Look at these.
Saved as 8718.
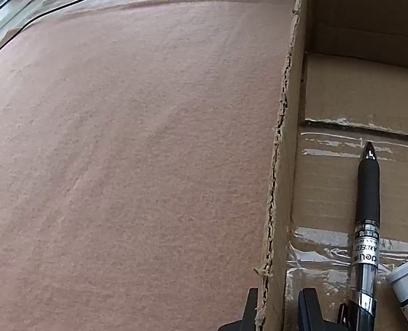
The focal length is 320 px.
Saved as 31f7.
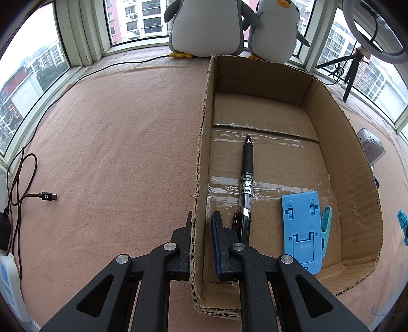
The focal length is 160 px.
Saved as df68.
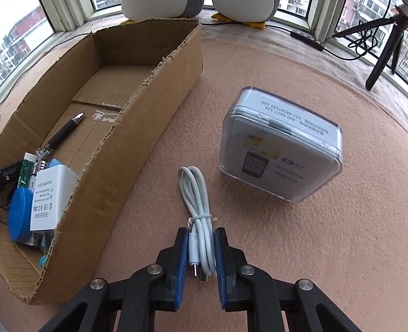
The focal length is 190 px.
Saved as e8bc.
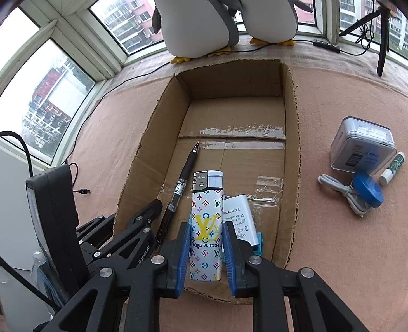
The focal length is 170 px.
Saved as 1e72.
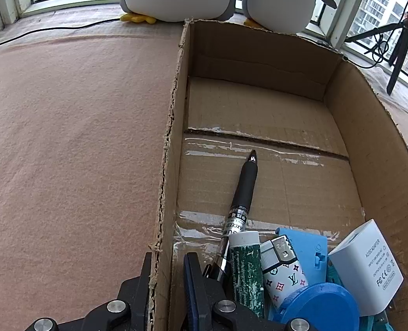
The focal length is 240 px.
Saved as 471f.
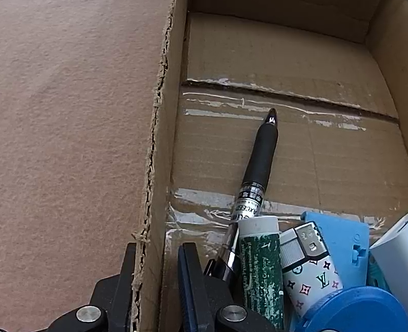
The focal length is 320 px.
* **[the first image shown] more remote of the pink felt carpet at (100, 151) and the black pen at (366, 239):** the pink felt carpet
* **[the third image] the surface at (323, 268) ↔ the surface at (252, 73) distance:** 9 inches
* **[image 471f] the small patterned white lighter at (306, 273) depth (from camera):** 5 inches
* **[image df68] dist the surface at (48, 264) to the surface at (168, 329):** 4 inches
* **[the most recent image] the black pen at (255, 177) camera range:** 6 inches
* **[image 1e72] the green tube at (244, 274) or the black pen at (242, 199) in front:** the green tube
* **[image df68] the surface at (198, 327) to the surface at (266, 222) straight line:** 4 inches
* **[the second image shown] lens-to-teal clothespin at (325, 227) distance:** 4 inches
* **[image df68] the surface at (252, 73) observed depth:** 8 inches
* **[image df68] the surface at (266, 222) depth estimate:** 5 inches
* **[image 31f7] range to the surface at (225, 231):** 4 inches
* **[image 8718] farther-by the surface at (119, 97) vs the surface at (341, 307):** 4 inches
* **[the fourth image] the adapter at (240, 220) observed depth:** 6 inches
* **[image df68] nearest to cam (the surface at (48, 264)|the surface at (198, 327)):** the surface at (48, 264)
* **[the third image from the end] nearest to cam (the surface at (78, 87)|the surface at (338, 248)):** the surface at (338, 248)
